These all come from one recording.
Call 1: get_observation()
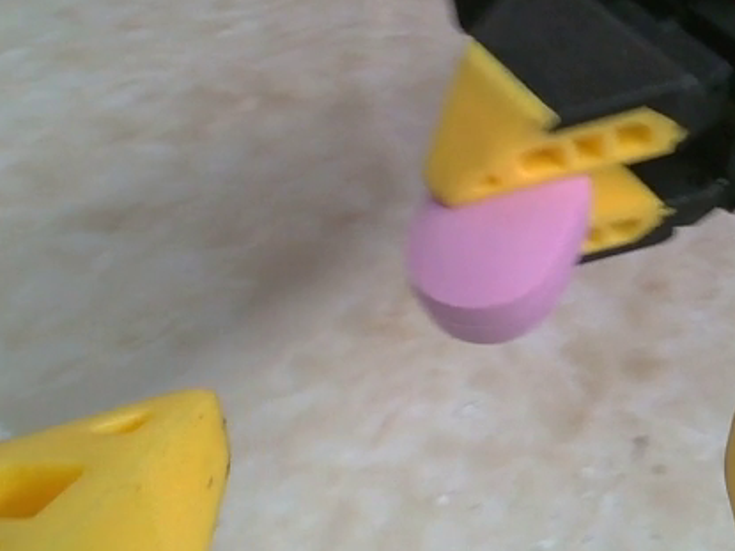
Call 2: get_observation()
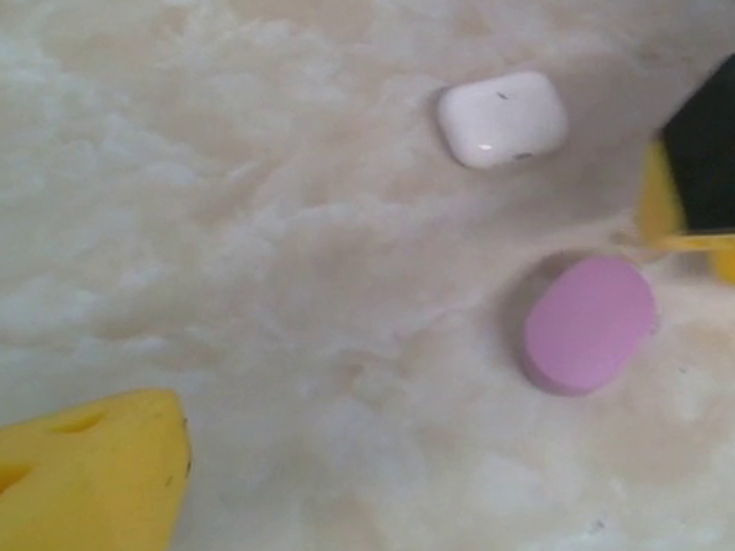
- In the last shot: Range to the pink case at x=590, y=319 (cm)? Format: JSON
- {"result_cm": 27.6}
